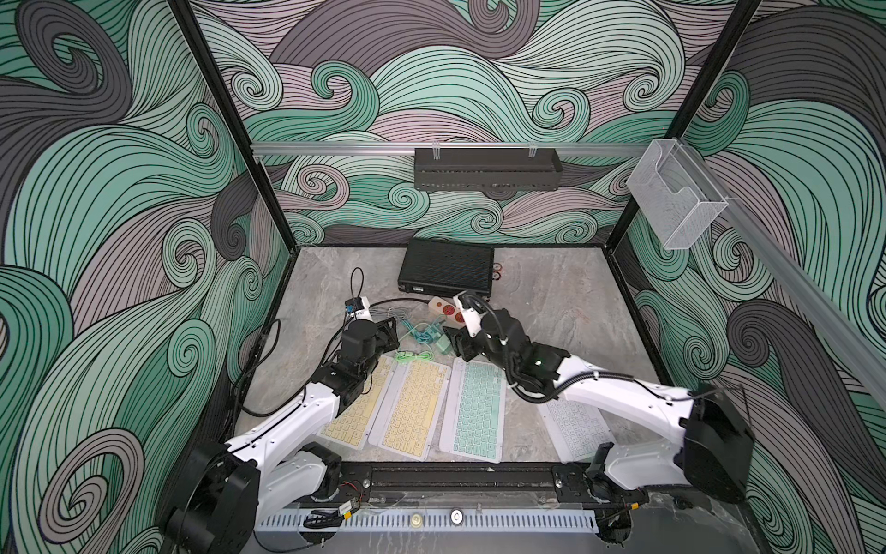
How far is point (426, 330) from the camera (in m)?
0.97
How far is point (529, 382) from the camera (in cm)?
56.7
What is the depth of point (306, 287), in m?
1.11
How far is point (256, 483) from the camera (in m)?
0.41
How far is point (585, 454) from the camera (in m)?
0.79
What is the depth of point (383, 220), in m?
1.22
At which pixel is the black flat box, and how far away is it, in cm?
(467, 265), 113.2 cm
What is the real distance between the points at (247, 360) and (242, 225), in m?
0.40
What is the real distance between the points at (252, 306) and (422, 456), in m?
0.67
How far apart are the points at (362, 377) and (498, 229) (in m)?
0.79
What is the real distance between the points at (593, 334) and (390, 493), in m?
0.70
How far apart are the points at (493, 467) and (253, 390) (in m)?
0.64
